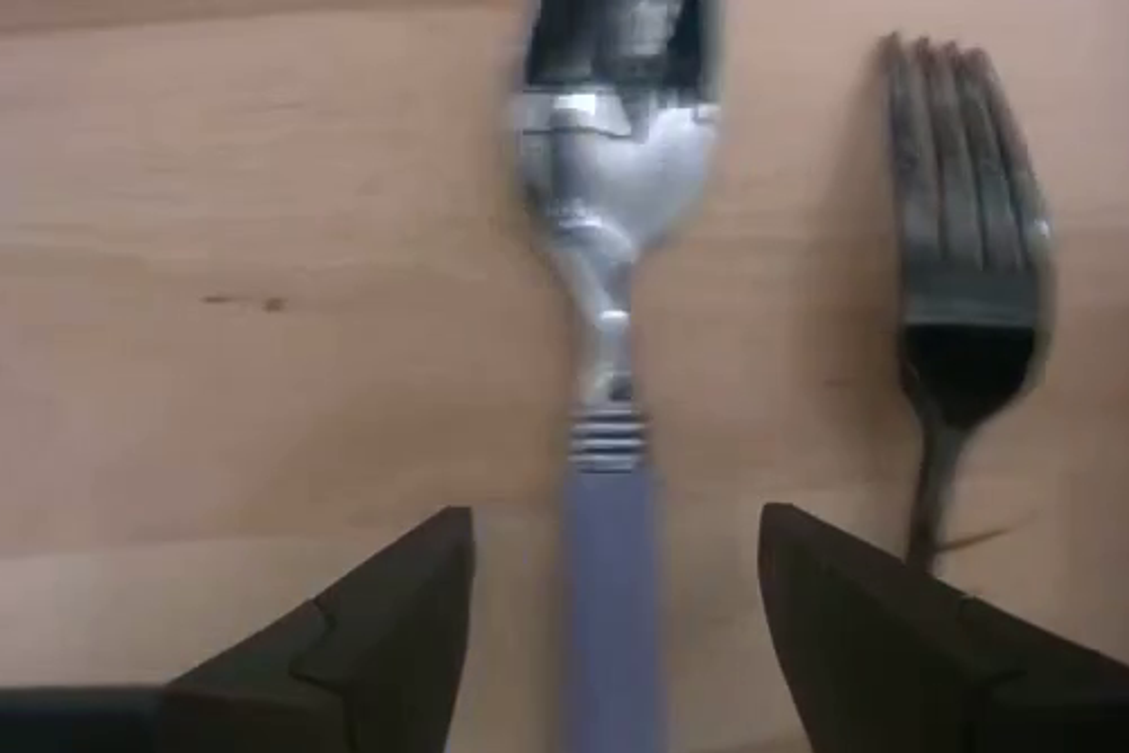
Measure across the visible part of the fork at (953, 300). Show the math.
Physical size ≈ 2.3 cm
Opposite edges: (899, 303), (1050, 295)
Size in pixels = √((1050 − 899)² + (303 − 295)²) = 151 px
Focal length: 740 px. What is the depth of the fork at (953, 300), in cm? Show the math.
Distance = focal length × physical size / size in pixels = 740 × 2.3 / 151 = 11.3 cm
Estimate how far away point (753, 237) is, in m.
0.118
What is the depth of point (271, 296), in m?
0.106
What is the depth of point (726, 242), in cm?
11.7
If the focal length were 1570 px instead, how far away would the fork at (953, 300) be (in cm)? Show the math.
Distance = focal length × physical size / size in pixels = 1570 × 2.3 / 151 = 23.9 cm
